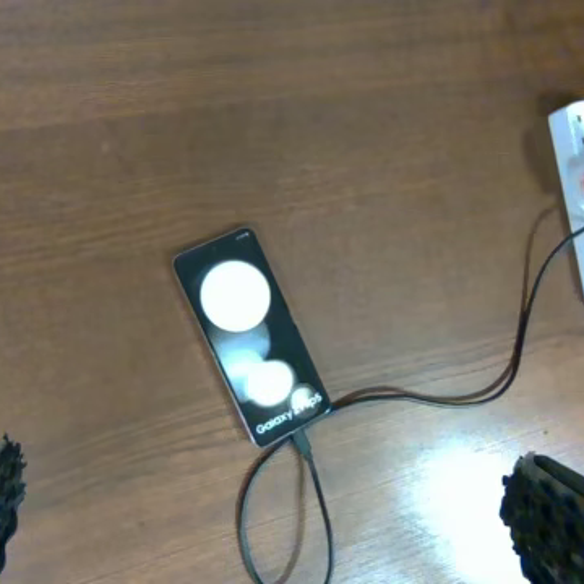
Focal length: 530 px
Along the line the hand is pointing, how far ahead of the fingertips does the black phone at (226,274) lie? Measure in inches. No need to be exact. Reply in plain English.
The black phone at (226,274) is 12 inches ahead.

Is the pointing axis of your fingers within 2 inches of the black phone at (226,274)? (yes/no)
No

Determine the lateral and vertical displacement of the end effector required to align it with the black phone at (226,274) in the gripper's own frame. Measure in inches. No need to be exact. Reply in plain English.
Shift 2 inches left and 4 inches down.

